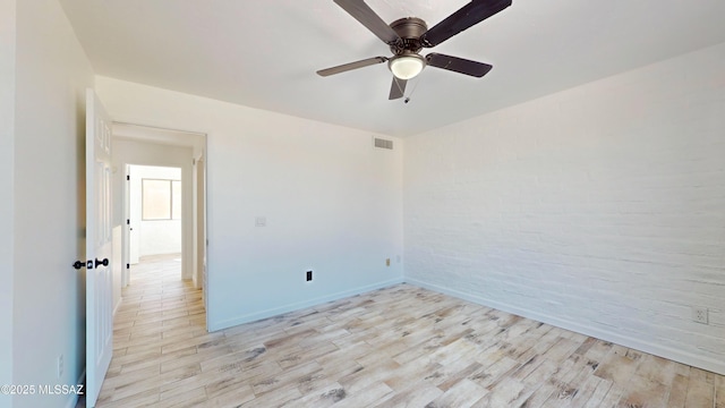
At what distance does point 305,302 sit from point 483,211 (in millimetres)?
2612

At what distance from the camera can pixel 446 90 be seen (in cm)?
280

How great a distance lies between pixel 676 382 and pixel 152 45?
180 inches

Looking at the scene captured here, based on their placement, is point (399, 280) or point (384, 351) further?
point (399, 280)

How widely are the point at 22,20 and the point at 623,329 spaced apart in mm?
4579

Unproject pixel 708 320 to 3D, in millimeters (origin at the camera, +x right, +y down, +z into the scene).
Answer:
(2730, 916, 2207)

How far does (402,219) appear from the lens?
4816 mm

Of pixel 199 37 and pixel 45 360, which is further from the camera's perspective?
pixel 199 37

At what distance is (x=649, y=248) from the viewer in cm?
246

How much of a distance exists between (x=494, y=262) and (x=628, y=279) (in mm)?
1248

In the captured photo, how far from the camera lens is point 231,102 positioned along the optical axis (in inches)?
123

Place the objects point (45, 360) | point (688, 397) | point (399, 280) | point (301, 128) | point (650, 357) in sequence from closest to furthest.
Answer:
1. point (45, 360)
2. point (688, 397)
3. point (650, 357)
4. point (301, 128)
5. point (399, 280)

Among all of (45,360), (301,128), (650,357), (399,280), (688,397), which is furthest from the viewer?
(399,280)

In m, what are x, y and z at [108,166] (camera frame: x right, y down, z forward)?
(-2.11, -0.32, 2.33)

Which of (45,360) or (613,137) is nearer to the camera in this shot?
(45,360)

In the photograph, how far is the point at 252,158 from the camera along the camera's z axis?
3273 millimetres

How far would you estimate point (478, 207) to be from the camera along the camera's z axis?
12.2 feet

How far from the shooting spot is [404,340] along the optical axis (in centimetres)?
275

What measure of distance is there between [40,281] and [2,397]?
1.78 feet

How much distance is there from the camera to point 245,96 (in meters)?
2.95

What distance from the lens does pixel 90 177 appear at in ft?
5.89

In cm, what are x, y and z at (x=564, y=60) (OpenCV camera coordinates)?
(165, -117, 229)

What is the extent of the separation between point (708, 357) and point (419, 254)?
2.97 meters
